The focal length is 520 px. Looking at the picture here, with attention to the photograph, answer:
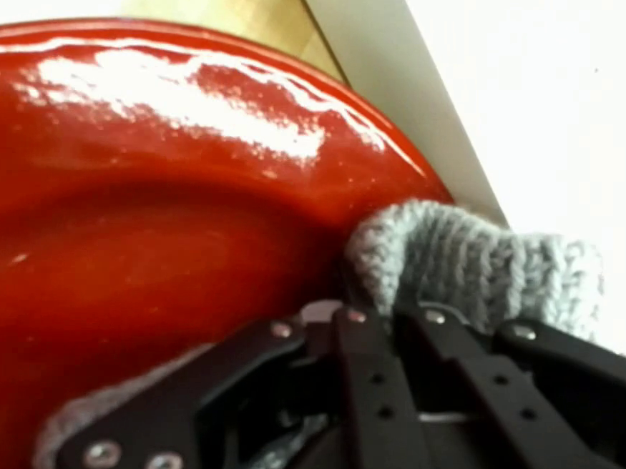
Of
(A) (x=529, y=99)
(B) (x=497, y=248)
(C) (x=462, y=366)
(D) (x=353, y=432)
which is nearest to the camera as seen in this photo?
(D) (x=353, y=432)

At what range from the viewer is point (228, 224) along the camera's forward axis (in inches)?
5.76

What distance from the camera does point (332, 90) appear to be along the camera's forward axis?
0.139 meters

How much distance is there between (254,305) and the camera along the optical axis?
0.162 meters

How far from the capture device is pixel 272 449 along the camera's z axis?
0.116 metres

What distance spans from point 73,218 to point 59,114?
0.088 feet

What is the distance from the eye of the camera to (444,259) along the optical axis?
15.2 cm

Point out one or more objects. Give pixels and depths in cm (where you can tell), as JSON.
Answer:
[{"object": "white plastic tray", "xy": [541, 104]}, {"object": "grey knit cloth", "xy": [484, 269]}, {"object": "red plate", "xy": [112, 241], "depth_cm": 13.1}]

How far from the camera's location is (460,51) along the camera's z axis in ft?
0.520

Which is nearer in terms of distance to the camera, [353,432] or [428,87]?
[353,432]

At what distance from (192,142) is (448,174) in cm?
8.9

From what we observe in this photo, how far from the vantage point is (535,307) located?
5.52 inches

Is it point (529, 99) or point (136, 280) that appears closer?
point (136, 280)

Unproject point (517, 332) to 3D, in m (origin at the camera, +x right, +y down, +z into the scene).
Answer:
(0.046, 0.022, 0.123)

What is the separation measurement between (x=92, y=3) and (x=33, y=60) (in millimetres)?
40

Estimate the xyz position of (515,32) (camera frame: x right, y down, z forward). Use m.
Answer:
(0.064, -0.064, 0.172)

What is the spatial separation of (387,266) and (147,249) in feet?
0.215

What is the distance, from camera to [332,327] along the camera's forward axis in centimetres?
12.5
